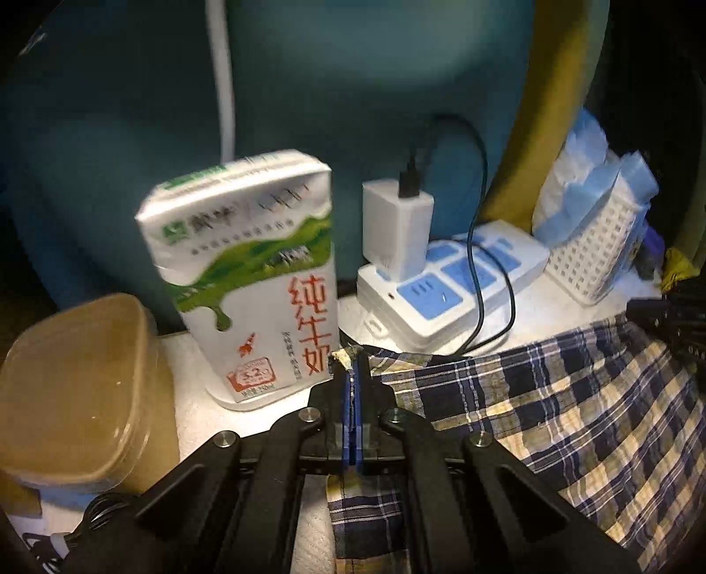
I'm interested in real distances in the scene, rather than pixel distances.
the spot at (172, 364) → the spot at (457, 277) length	0.208 m
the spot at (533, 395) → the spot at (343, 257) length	0.150 m
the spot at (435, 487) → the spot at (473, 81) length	0.171 m
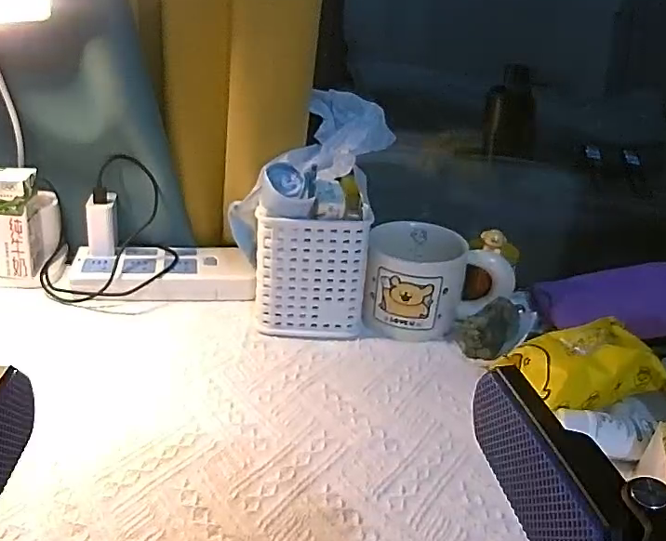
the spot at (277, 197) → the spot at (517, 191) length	0.368 m
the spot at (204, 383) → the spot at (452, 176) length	0.386 m
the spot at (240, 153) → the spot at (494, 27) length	0.357 m
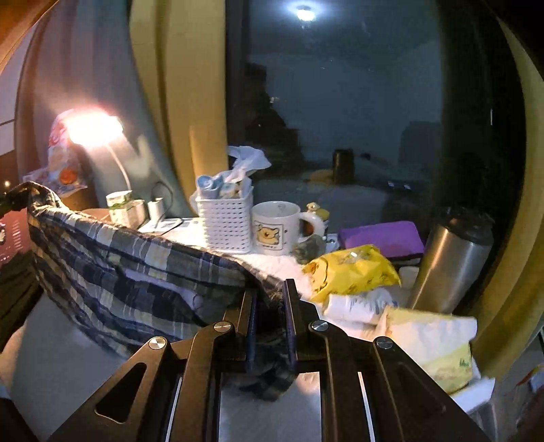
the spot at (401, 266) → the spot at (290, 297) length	0.319 m
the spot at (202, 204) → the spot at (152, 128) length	0.208 m
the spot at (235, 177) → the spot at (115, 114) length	0.326 m
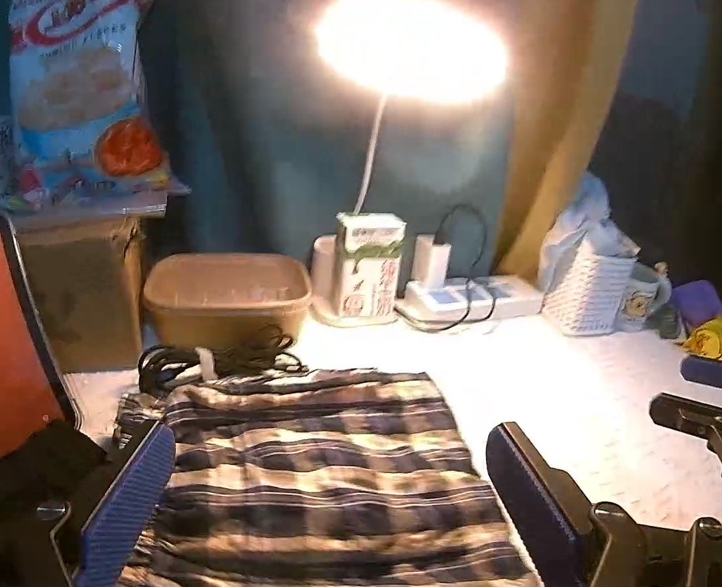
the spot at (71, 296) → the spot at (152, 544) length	0.221 m
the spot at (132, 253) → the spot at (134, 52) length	0.196 m
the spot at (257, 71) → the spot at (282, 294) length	0.222 m
